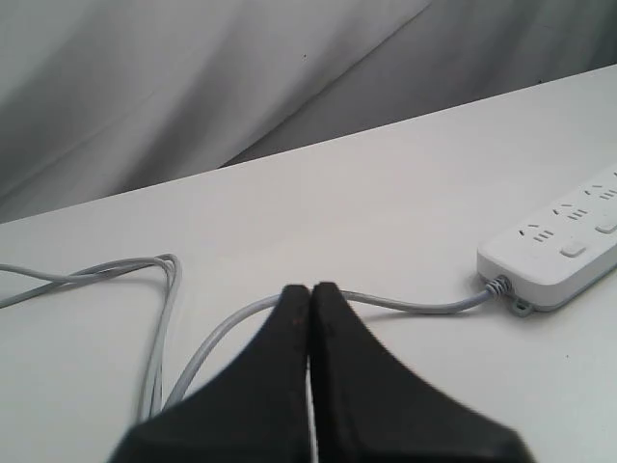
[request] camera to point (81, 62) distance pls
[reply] Approximately 815 millimetres
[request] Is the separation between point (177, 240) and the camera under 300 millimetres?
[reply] No
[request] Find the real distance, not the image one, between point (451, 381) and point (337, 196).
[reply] Approximately 271 millimetres
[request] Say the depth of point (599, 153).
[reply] Approximately 510 millimetres
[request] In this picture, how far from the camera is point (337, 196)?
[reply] Approximately 543 millimetres
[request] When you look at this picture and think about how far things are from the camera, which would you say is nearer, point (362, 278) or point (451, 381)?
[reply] Point (451, 381)
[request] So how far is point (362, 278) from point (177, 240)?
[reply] Approximately 231 millimetres
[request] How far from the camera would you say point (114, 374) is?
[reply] Approximately 380 millimetres
